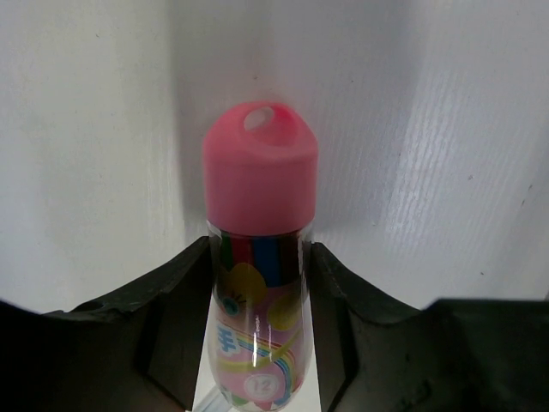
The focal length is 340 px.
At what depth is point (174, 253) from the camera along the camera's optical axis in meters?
0.169

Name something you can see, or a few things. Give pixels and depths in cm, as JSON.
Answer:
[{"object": "pink cylinder", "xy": [260, 179], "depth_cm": 12.4}]

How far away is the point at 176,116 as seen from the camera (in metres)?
0.139

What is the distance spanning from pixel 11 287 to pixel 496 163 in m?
0.251

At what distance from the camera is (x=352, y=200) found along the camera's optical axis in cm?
15.4

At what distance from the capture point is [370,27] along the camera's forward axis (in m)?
0.123

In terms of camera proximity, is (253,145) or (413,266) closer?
(253,145)

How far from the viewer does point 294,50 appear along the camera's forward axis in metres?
0.127

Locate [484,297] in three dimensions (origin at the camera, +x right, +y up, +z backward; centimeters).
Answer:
(11.1, -4.7, -17.6)

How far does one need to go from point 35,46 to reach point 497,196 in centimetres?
20.3

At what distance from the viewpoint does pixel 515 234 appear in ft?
0.523

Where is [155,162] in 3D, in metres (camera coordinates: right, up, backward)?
(-0.052, 0.021, -0.148)

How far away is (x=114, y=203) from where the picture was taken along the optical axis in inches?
6.23

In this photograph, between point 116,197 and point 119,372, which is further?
point 116,197

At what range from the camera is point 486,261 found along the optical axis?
6.55 inches

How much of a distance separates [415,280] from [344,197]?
0.202 ft

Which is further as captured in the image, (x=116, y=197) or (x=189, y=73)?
(x=116, y=197)

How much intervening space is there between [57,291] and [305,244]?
0.142 m
